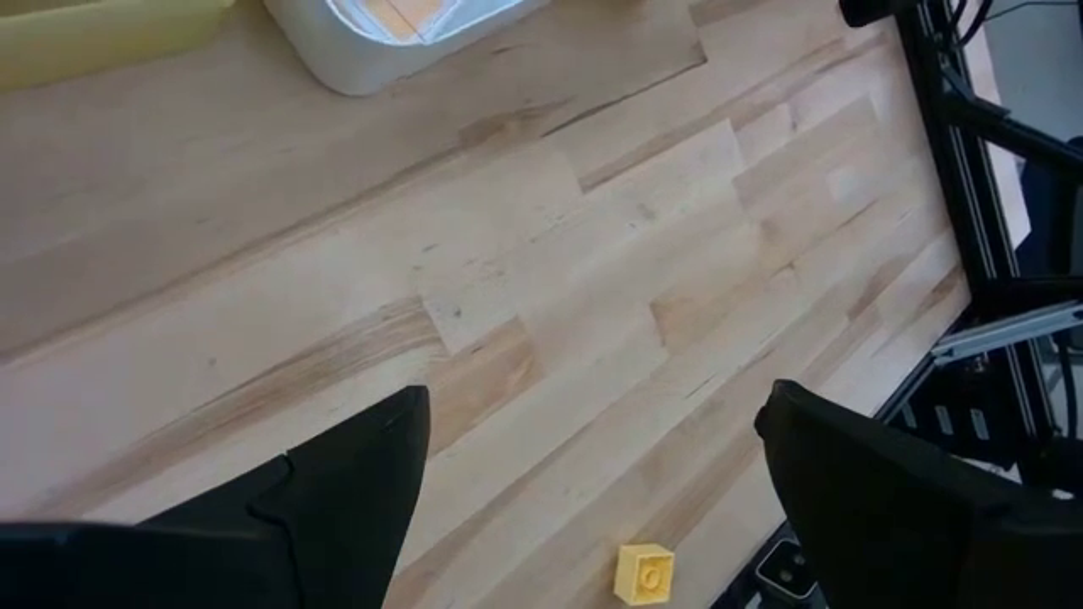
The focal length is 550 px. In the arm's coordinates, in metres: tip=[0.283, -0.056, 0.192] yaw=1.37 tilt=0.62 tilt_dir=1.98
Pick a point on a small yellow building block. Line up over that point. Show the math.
Small yellow building block: pixel (645, 560)
Going straight down, the gripper lands at: (369, 343)
Error right in the image ~ 0.172 m
Error up in the image ~ -0.149 m
Image right, in the arm's axes = (cos(yaw), sin(yaw)) = (cos(1.37), sin(1.37)) = (0.199, 0.980)
Image up, in the arm's axes = (-sin(yaw), cos(yaw)) = (-0.980, 0.199)
Move = error right * image right + error up * image up = 0.172 * (0.199, 0.980) + (-0.149) * (-0.980, 0.199) = (0.180, 0.139) m
New position = tip + move = (0.283, -0.056) + (0.180, 0.139) = (0.463, 0.083) m
Length of the move = sqrt(0.180**2 + 0.139**2) = 0.227 m
Lined up before moving (within 0.02 m)? 0.227 >= 0.02, so no
